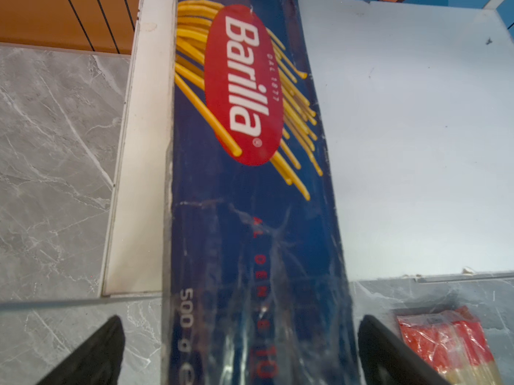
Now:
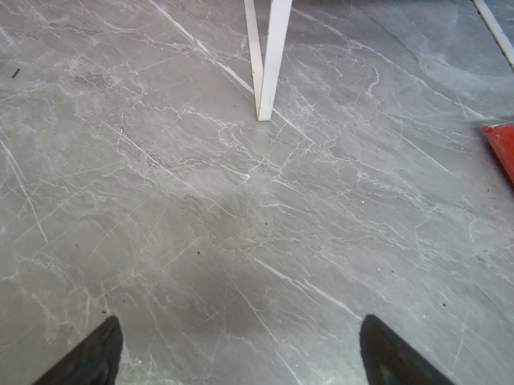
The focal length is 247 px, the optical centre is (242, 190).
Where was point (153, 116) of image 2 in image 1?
[66, 287]
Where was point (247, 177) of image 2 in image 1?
[147, 362]
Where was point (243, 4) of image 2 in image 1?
hidden
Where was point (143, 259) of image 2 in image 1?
out of view
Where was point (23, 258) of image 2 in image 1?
out of view
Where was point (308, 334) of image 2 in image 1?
out of view
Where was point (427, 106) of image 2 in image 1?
hidden
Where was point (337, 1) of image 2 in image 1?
hidden
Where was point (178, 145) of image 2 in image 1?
[86, 324]
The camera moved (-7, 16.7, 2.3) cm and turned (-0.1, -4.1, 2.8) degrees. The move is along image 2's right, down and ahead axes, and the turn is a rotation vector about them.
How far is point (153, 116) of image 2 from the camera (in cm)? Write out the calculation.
In image 1: (66, 287)
Lens distortion: small, but non-square pixels can throw off triangulation
Depth ~ 23.9 cm
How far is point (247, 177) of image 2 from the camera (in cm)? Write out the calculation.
In image 1: (147, 362)
Lens distortion: small, but non-square pixels can throw off triangulation
Depth ~ 21.8 cm
